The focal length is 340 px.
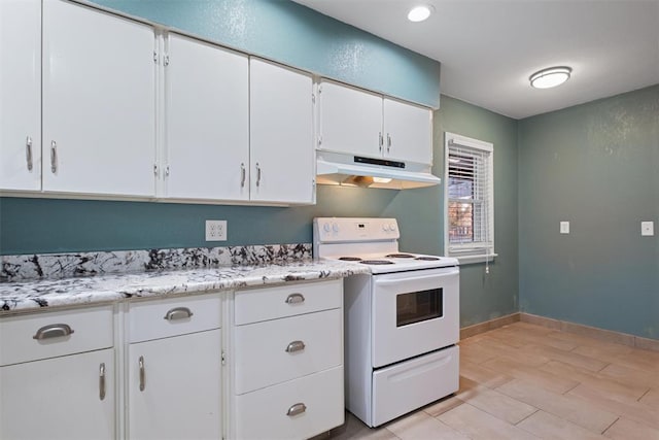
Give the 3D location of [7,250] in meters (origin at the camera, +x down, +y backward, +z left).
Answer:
(0.14, -1.53, 1.44)

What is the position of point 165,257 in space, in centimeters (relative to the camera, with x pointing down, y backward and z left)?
(20, -188, 90)

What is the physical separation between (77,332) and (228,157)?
39.9 inches

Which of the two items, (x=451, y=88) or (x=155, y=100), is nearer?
(x=155, y=100)

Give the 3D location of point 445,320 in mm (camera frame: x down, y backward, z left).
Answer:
(664, -2242, -762)

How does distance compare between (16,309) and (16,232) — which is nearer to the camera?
(16,309)

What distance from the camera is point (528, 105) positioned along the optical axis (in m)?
3.64

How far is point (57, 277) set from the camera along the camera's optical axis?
1.58 meters

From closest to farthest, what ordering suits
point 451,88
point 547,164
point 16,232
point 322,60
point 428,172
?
point 16,232 → point 322,60 → point 428,172 → point 451,88 → point 547,164

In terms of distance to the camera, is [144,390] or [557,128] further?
[557,128]

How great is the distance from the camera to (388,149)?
8.01 feet

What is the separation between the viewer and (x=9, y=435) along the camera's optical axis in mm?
1101

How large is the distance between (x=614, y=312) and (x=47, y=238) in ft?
14.9

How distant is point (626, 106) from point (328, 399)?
3780 millimetres

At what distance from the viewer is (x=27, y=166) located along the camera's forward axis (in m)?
1.35

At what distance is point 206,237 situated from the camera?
6.66 ft

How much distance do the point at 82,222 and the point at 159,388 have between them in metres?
0.92

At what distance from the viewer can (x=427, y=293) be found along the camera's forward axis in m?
2.20

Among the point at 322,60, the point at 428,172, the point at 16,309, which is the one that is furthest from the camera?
the point at 428,172

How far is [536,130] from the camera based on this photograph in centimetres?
393

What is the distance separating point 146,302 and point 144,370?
0.26 meters

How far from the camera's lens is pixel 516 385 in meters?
2.46

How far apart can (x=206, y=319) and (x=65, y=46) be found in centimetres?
128
